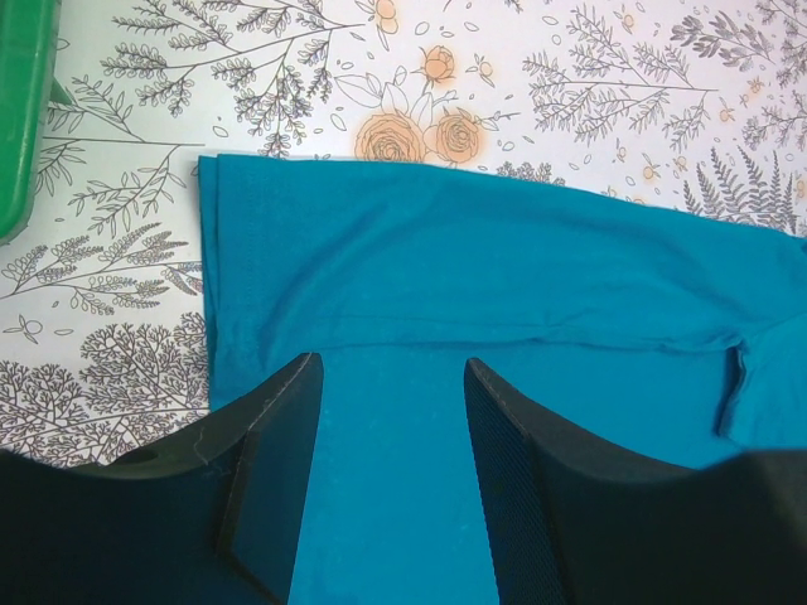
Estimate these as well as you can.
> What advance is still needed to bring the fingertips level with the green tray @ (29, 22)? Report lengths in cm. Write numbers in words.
seven centimetres
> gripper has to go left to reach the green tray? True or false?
true
